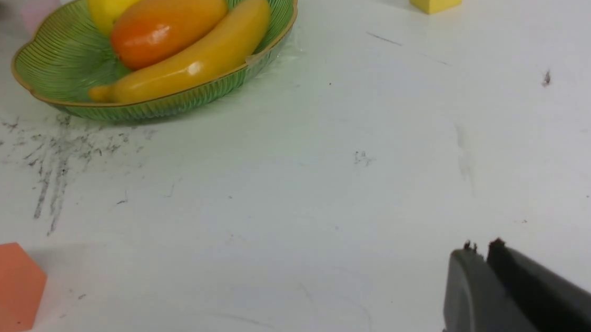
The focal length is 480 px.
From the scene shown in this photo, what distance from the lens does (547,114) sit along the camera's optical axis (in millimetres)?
310

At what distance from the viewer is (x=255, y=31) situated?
404 millimetres

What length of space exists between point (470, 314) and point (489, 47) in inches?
13.25

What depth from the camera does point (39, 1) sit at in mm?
511

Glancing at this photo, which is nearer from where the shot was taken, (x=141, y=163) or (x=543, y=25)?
(x=141, y=163)

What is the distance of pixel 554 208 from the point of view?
258 millimetres

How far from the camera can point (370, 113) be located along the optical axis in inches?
13.44

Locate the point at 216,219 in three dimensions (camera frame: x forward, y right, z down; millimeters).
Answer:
(292, -48, 33)

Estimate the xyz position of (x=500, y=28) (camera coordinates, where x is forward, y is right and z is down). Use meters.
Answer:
(0.393, 0.167, -0.112)

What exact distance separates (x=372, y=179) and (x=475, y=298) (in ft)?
0.68

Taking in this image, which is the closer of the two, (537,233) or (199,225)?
(537,233)

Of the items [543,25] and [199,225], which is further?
[543,25]

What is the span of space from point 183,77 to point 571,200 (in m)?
0.27

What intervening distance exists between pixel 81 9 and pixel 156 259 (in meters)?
0.32

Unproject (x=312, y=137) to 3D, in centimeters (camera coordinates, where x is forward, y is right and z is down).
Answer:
(33.3, 1.2, -2.0)

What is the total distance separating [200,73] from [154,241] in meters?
0.14

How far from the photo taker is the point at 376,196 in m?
0.28

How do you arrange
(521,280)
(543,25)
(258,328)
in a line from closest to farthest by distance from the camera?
(521,280), (258,328), (543,25)

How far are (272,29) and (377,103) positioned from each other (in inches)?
5.16

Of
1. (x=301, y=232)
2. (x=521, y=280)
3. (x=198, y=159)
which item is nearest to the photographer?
(x=521, y=280)

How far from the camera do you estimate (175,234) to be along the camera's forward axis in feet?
0.94

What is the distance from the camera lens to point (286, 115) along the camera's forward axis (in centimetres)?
35.6

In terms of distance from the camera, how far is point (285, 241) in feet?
0.89
